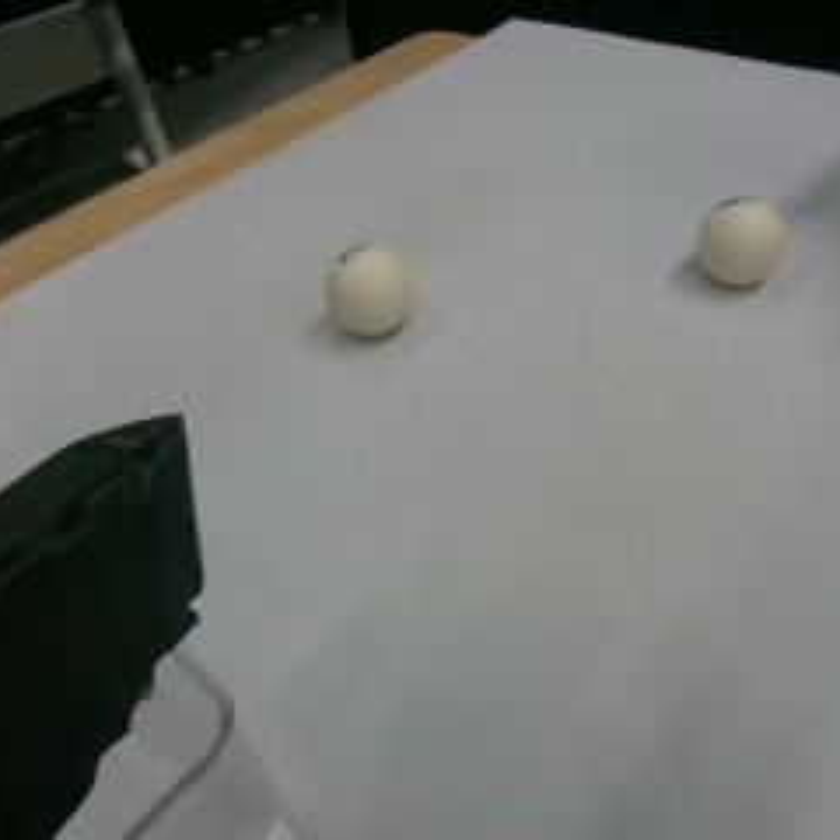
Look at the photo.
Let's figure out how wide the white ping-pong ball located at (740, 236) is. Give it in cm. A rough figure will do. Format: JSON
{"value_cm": 4}
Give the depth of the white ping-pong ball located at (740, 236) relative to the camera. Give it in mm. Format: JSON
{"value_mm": 342}
